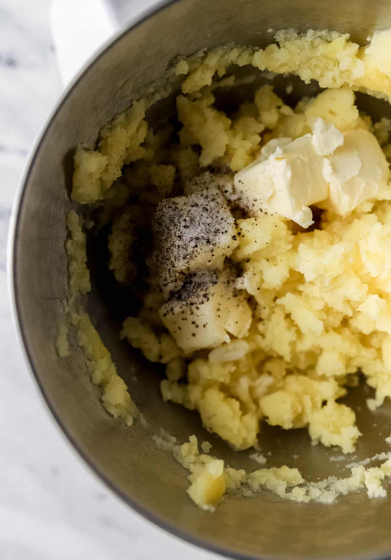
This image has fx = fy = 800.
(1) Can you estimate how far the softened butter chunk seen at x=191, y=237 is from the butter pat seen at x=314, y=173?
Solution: Approximately 55 mm.
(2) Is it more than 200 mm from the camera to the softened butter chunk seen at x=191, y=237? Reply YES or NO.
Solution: YES.
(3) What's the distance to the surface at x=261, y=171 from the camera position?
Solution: Depth: 319 mm.
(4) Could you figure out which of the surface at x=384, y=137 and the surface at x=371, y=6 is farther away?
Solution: My answer is the surface at x=384, y=137.
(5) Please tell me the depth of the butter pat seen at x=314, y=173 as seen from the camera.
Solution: About 320 mm from the camera.
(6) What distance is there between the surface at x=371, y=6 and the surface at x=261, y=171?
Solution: It comes to 73 mm.
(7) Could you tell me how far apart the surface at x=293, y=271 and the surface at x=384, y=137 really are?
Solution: Roughly 72 mm.
